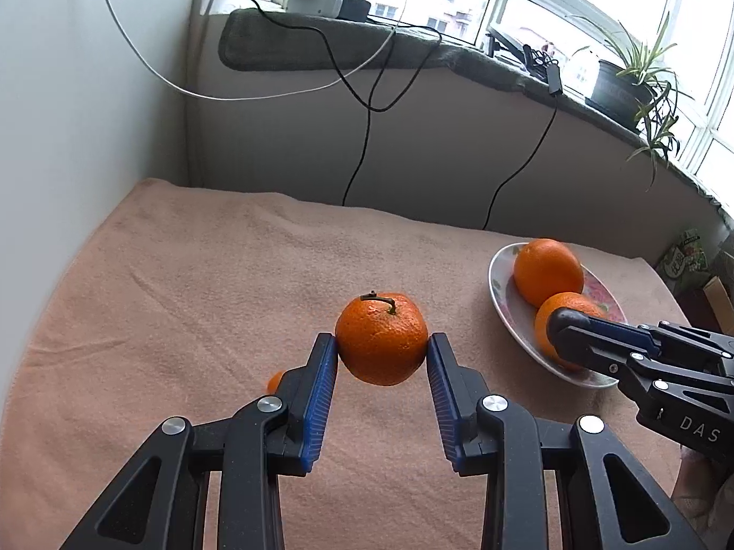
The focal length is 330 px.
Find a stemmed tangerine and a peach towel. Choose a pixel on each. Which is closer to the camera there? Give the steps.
Stemmed tangerine: pixel (381, 346), depth ≈ 10.8 cm
Peach towel: pixel (187, 277), depth ≈ 23.1 cm
Comparison: 10.8 < 23.1
Closer: stemmed tangerine
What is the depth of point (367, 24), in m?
0.344
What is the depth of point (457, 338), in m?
0.256
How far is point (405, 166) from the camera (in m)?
0.467
